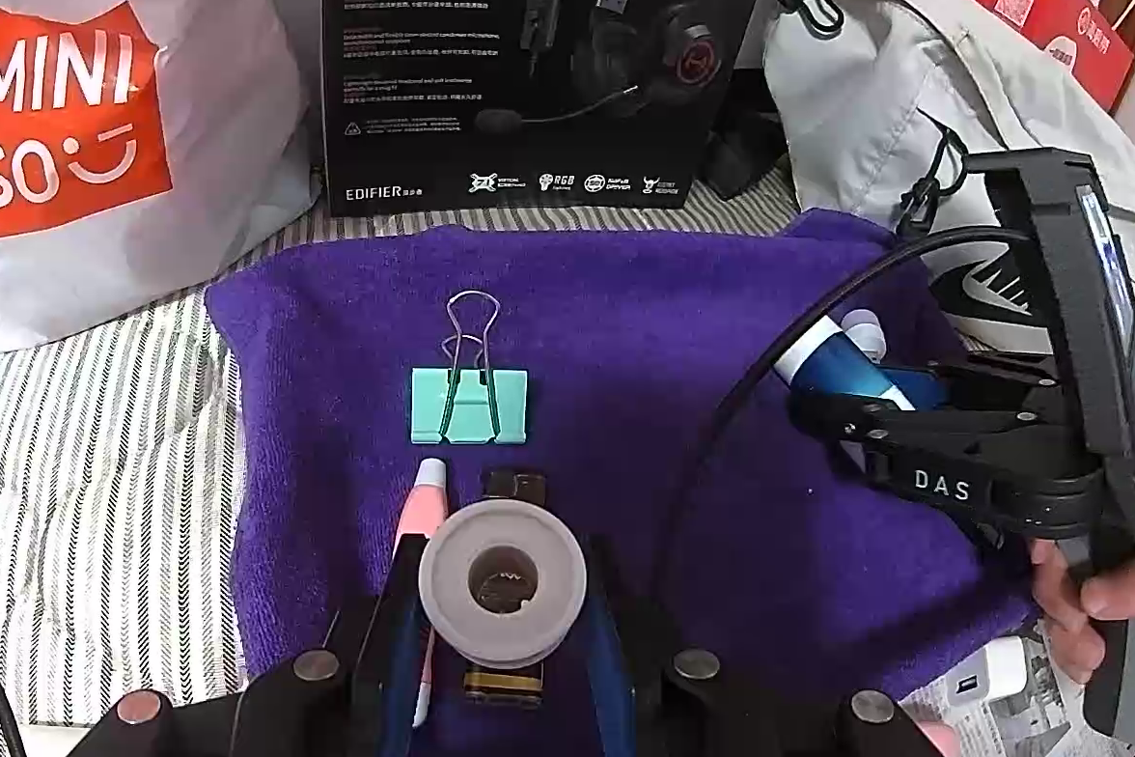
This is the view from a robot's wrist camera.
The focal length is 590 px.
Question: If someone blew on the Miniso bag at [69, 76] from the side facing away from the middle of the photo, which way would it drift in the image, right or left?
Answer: right

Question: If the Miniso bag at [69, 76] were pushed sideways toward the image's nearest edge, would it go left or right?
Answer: left

